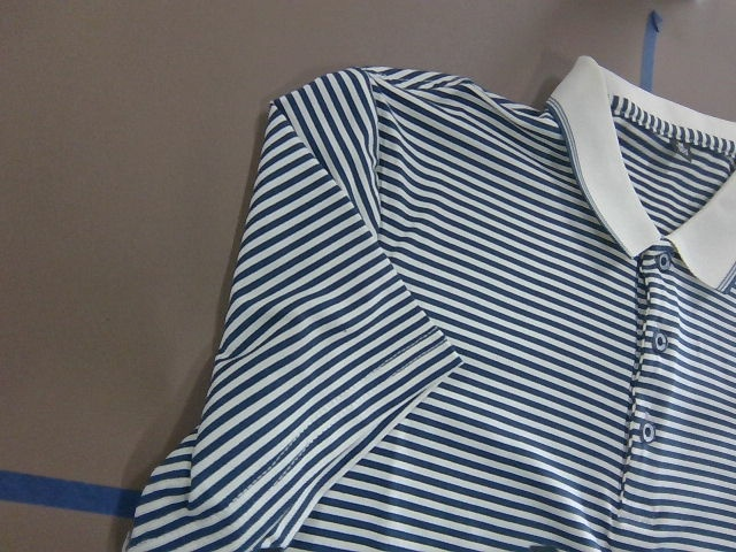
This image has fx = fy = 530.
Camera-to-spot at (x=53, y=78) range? 22.4 cm
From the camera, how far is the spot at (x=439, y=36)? 30.0 cm
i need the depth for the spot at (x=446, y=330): 26.0 cm
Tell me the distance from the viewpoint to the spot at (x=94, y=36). 23.2 cm
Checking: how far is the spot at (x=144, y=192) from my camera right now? 22.8 cm
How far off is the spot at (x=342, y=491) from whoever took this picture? 22.8 cm
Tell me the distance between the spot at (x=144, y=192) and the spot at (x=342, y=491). 15.3 cm
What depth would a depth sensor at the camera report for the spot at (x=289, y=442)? 21.7 cm
